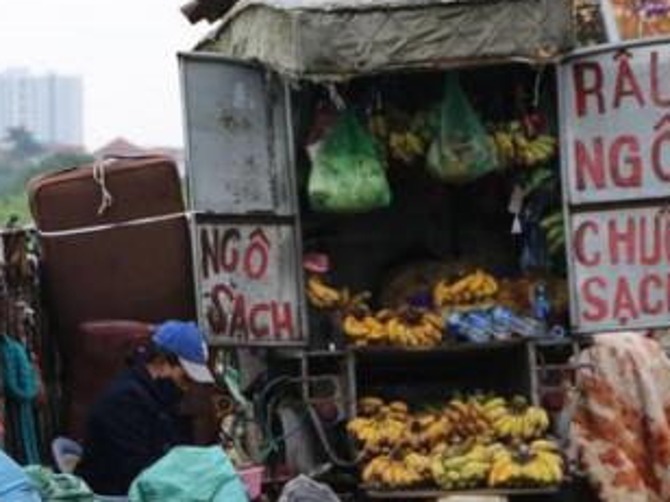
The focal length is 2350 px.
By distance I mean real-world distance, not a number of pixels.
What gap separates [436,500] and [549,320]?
1361 millimetres

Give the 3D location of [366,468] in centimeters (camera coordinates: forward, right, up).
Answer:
(1182, 16, -109)

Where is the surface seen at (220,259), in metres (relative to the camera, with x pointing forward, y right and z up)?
(12.50, -0.61, -0.05)

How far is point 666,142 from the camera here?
1204 cm

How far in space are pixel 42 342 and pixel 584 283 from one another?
293 cm

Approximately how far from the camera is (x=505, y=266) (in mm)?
13659

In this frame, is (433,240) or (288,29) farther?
(433,240)

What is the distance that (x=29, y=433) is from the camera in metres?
11.5

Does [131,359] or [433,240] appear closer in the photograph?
[131,359]

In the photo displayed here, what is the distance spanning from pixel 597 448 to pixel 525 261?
4.46ft

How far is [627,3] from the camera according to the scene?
14.1m

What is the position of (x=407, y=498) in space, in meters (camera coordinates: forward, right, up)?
(11.89, 0.37, -1.25)

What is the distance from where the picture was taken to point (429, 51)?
35.9 feet

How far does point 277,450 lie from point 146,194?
5.39 feet

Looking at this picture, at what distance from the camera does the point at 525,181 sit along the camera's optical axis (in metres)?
12.7

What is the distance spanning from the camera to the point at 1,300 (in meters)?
11.5

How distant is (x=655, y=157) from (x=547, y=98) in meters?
0.80

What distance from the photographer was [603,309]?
476 inches

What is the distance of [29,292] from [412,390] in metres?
2.40

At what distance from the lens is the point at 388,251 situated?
13.9 metres
